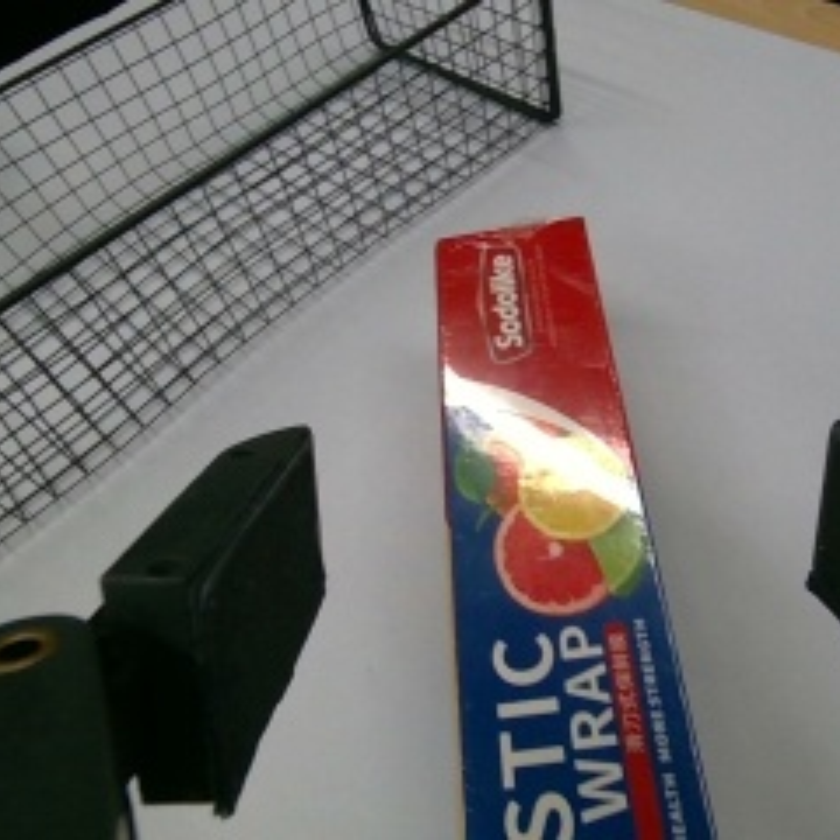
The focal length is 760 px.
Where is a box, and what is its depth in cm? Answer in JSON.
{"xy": [582, 768], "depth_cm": 16.1}
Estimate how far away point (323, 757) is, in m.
0.223
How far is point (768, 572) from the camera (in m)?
0.237
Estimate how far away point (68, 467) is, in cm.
29.4
